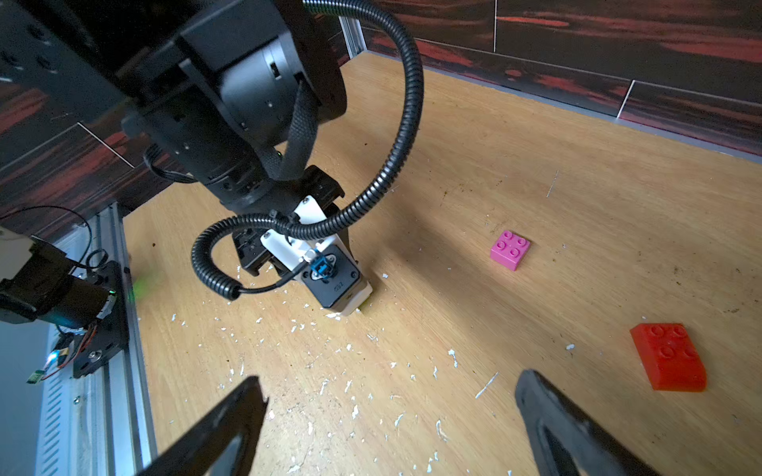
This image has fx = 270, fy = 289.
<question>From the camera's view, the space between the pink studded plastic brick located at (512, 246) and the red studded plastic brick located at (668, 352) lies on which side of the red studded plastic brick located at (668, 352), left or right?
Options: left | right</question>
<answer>left</answer>
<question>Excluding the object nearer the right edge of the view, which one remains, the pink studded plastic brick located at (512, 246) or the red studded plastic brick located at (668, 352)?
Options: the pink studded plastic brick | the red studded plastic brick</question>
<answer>the pink studded plastic brick</answer>
